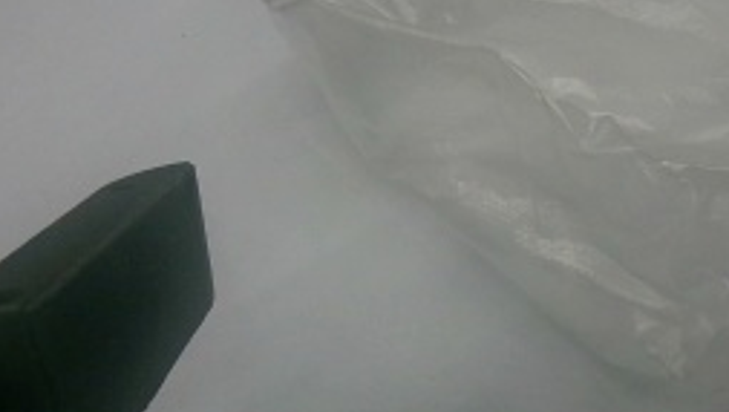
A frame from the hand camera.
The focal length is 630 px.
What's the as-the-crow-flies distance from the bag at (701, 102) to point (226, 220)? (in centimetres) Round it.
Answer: Roughly 12 cm.
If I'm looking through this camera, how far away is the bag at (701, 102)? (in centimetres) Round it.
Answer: Roughly 13 cm.
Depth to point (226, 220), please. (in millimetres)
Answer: Roughly 175 mm.
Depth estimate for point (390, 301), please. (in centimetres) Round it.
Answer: Roughly 15 cm.
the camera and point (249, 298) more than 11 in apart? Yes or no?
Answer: No.
